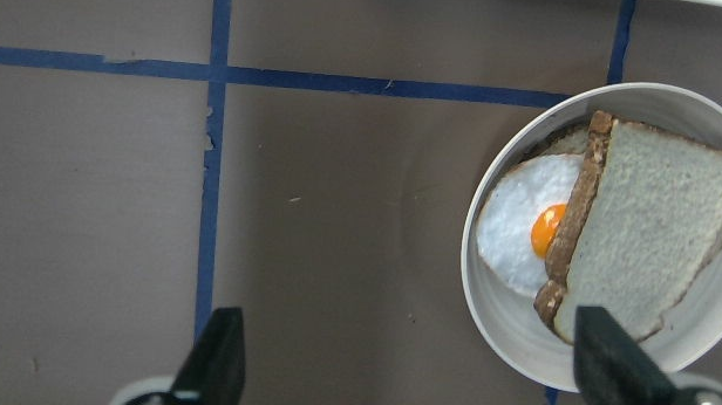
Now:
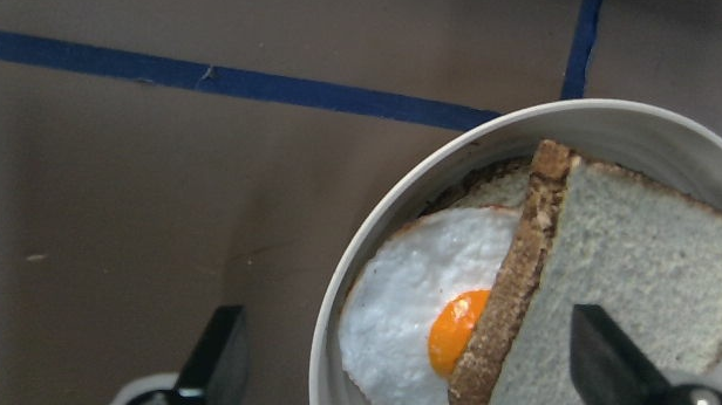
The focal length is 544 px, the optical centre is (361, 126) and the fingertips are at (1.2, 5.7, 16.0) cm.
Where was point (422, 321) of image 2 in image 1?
[526, 224]
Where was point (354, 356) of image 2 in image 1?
[485, 247]
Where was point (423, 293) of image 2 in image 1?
[526, 207]
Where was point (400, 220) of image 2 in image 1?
[508, 165]
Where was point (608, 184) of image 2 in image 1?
[636, 134]
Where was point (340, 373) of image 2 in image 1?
[475, 260]
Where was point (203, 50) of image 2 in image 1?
[386, 71]
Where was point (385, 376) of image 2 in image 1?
[504, 259]
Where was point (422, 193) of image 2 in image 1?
[521, 148]
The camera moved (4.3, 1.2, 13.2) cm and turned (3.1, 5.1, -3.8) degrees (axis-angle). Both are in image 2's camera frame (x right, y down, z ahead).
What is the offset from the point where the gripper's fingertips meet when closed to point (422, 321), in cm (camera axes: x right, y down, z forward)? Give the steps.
Same point in image 1: (526, 224)
Lens distortion: small
Without the rotation = (526, 224) rotated by (-3.1, -5.1, 3.8) degrees = (468, 261)
Disparity in y = 261 - 321 = -60 px
Pixels from centre = 261 - 126 = 135 px
Depth = (focal length × move down - pixels from centre × move ahead) / disparity = (544 × 1.2 - 135 × 13.2) / (-60) = (652.8 - 1782) / (-60) = -1129.2 / (-60) = 18.8 cm
Right of the camera = (x - centre x) × depth / focal length = (422 - 361) × 18.8 / 544 = 2.1 cm
Down from the camera = (y - centre y) × depth / focal length = (321 - 126) × 18.8 / 544 = 6.7 cm
From the fingertips = (right, down, depth) - fingertips = (2.1, 6.7, 18.8) - (1.2, 5.7, 16.0) = (0.9, 1.0, 2.8) cm
If I closed now, would that point be between the fingertips? no
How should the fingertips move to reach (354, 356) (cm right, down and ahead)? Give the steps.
Same point in image 1: (485, 247)
Lens distortion: small
Without the rotation = (485, 247) rotated by (-3.1, -5.1, 3.8) degrees = (427, 283)
Disparity in x = 427 - 354 = 73 px
Pixels from centre = 427 - 361 = 66 px
Depth = (focal length × move right - pixels from centre × move ahead) / disparity = (544 × 4.3 - 66 × 13.2) / 73 = (2339.2 - 871.2) / 73 = 1468 / 73 = 20.1 cm
Right of the camera = (x - centre x) × depth / focal length = (354 - 361) × 20.1 / 544 = -0.3 cm
Down from the camera = (y - centre y) × depth / focal length = (356 - 126) × 20.1 / 544 = 8.5 cm
From the fingertips = (right, down, depth) - fingertips = (-0.3, 8.5, 20.1) - (1.2, 5.7, 16.0) = (-1.5, 2.8, 4.1) cm
If I closed now, would that point be between the fingertips? no
